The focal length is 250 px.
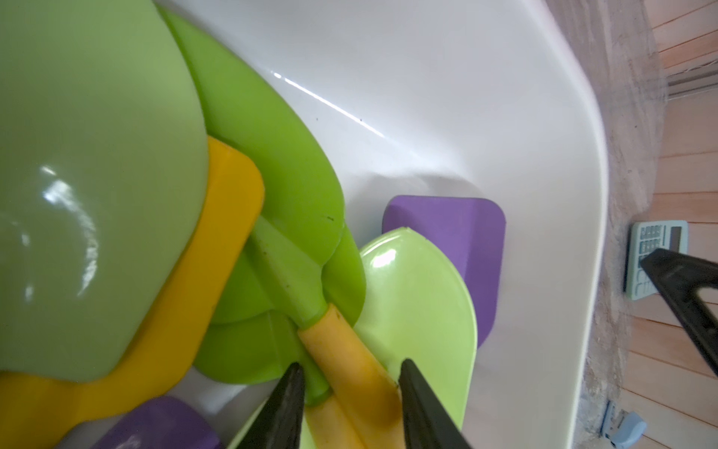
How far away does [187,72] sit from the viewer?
6.9 cm

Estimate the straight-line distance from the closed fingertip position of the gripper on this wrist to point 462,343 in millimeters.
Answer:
46

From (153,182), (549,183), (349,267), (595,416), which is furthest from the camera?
(595,416)

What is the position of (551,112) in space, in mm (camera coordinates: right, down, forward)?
(77, -42, 97)

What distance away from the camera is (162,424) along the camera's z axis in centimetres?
7.4

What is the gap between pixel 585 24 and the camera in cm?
24.9

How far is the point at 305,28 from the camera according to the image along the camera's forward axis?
0.276 feet

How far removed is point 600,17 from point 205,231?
42.0 cm

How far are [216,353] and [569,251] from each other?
154 mm

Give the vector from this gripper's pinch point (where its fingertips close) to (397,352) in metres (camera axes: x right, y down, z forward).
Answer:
(0.018, -0.004, 0.006)

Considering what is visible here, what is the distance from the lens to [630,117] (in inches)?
14.04

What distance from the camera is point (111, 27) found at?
0.059 meters

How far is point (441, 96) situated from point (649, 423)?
740mm

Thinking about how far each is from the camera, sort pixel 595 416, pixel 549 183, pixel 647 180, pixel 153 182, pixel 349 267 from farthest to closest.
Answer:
pixel 647 180 > pixel 595 416 > pixel 549 183 > pixel 349 267 > pixel 153 182

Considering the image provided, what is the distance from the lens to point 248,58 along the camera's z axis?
9.0cm

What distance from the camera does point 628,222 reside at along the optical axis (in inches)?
15.52

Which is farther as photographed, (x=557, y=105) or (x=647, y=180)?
(x=647, y=180)

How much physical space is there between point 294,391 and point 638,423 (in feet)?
1.911

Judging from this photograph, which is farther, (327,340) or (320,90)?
(320,90)

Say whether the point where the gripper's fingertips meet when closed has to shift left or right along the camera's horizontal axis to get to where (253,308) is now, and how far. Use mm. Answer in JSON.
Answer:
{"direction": "left", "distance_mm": 36}

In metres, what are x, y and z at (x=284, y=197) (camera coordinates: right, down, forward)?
(-0.023, -0.010, 0.083)

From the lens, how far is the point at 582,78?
8.8cm

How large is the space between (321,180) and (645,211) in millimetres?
643

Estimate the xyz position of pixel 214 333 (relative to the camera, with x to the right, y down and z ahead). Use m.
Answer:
(-0.050, 0.035, 0.091)

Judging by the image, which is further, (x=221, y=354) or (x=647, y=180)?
(x=647, y=180)

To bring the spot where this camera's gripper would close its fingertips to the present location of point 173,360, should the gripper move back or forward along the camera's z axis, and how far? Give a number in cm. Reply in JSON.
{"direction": "back", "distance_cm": 2.0}

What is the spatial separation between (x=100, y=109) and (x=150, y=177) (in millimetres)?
17
